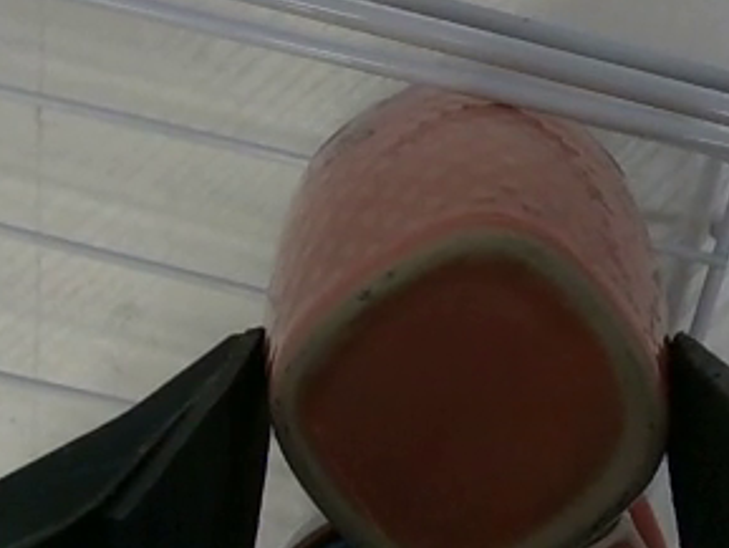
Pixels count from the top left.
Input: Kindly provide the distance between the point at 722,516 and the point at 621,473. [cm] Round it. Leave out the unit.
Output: 2
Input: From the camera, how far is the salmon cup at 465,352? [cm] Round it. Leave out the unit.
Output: 12
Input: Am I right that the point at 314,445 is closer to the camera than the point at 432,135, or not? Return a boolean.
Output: True
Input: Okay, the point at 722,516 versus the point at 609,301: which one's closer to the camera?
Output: point at 722,516
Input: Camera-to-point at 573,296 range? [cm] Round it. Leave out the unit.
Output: 11
